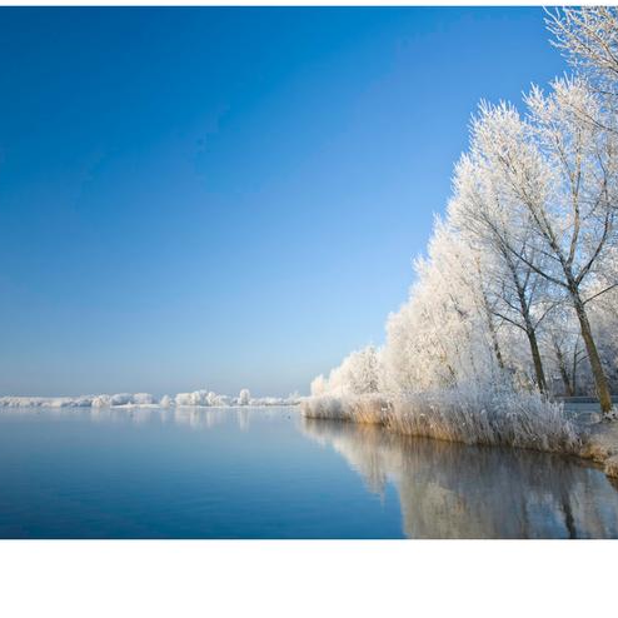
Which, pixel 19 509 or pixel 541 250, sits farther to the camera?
pixel 541 250

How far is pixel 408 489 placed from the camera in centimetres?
701

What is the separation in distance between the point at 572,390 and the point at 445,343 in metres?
13.7

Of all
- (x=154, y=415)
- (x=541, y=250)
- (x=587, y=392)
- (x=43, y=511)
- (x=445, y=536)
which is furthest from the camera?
(x=154, y=415)

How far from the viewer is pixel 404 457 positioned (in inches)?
410

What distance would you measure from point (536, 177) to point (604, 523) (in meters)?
8.70

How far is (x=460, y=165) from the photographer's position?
1414cm

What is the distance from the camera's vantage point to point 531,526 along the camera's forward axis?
502cm

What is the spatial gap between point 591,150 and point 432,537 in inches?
379

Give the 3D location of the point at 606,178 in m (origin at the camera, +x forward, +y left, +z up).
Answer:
(9.83, -6.30, 2.80)

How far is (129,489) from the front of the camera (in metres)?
7.48

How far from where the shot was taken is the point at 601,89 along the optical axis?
793 cm

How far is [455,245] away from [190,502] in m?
13.2

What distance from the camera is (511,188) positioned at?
1147cm

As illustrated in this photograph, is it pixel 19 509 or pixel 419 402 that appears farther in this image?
pixel 419 402

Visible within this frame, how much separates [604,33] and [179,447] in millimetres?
14246

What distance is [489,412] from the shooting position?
11.4 metres

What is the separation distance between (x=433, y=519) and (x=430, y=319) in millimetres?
12996

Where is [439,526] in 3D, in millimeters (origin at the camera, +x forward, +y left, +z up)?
(5158, -1388, -2312)

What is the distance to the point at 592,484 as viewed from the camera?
22.4 feet

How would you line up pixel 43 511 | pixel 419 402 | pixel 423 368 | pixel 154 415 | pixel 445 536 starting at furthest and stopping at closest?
1. pixel 154 415
2. pixel 423 368
3. pixel 419 402
4. pixel 43 511
5. pixel 445 536

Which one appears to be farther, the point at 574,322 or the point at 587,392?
the point at 587,392

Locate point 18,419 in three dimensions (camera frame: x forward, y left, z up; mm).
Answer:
(31287, 20510, -7774)
